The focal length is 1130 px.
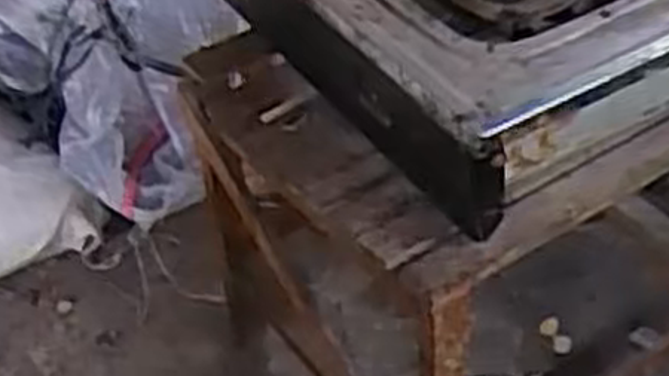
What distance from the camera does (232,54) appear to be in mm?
947

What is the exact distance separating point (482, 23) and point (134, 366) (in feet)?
1.841

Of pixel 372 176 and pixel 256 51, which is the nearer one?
pixel 372 176

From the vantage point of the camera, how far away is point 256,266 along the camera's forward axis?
1027 millimetres

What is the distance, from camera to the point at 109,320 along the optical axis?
3.957ft

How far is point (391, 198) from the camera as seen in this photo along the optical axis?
806mm

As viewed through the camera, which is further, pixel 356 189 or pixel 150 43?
pixel 150 43

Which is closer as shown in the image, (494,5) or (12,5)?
(494,5)

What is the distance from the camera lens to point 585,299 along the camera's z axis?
1227 mm

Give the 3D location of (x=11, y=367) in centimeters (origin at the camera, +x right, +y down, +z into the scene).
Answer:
(-33.6, 18.7, 116.7)

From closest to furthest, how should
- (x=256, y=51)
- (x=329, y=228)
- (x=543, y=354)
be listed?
(x=329, y=228) < (x=256, y=51) < (x=543, y=354)

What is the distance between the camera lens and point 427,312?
0.731 meters

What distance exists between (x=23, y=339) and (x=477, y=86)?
26.18 inches

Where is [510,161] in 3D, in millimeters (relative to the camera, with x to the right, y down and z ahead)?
(107, -16, 695)

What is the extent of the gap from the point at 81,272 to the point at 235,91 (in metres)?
0.406

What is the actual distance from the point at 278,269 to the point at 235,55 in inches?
7.20

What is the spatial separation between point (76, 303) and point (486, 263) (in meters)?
0.617

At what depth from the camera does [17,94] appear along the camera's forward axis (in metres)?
1.251

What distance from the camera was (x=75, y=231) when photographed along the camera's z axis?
1.226m

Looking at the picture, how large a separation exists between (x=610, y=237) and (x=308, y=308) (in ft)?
1.360

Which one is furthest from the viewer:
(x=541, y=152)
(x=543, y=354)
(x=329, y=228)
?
(x=543, y=354)

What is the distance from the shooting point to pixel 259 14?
90.6 cm

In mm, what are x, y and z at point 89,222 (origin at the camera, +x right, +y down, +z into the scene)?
(-268, 37, 1231)
